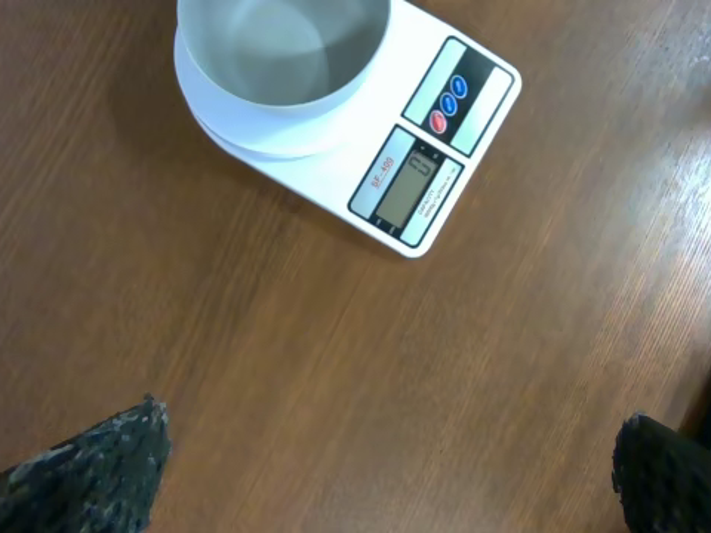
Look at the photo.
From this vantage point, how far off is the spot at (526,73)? 343 millimetres
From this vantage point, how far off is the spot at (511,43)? 345 millimetres
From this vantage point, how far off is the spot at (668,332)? 319 millimetres
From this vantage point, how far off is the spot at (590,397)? 321 millimetres
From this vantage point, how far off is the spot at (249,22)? 318 millimetres
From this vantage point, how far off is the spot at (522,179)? 337 millimetres
